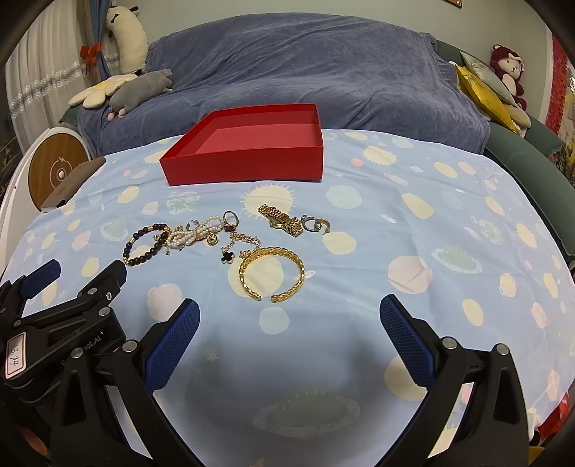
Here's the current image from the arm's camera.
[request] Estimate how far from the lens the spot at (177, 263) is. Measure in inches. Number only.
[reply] 8.3
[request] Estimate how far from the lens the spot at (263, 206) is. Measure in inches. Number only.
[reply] 10.3
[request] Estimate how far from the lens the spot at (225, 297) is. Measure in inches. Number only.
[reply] 7.2
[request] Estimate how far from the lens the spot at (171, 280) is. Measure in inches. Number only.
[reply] 7.7
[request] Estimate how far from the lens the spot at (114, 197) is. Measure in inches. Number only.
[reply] 12.0
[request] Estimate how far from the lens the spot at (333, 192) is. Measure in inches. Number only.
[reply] 11.0
